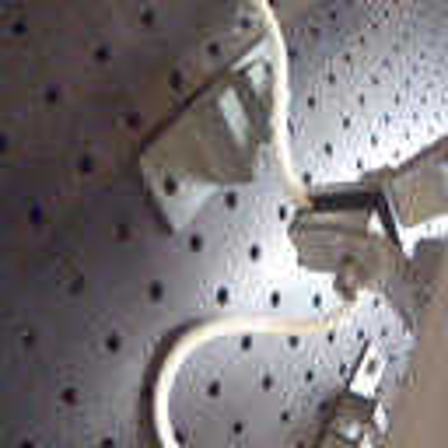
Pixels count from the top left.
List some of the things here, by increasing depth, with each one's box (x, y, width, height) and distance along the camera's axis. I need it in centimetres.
1. gray metal bracket: [136, 42, 134, 189]; 14.9 cm
2. white rope: [154, 298, 206, 150]; 16.3 cm
3. gray metal bracket: [318, 343, 70, 105]; 22.9 cm

